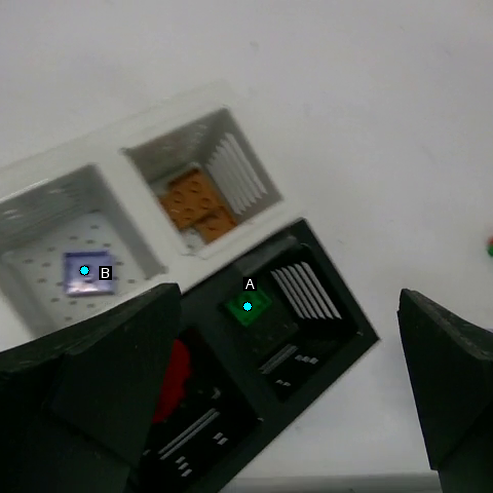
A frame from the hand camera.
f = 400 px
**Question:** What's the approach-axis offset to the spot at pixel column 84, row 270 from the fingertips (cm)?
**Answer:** 9.5

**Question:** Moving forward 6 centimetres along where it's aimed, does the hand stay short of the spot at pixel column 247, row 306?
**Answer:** Yep.

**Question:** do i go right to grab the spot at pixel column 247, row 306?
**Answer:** Nope.

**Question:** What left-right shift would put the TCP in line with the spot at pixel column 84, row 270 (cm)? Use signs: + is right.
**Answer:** -15.8

